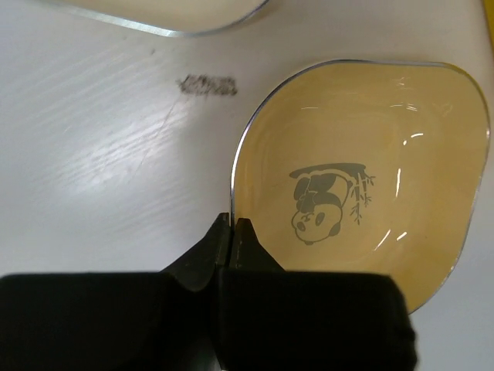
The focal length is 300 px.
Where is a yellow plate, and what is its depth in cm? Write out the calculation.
Position in the image: (359, 164)
Edges: (248, 126), (472, 202)
Size in the image = √((472 - 248)² + (202 - 126)²) = 237 px
Physical size ≈ 13.7 cm
Depth = focal length × physical size / size in the image = 300 × 13.7 / 237 = 17.3 cm
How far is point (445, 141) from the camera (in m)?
0.17
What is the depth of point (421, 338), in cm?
23.3
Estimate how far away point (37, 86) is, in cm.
15.4
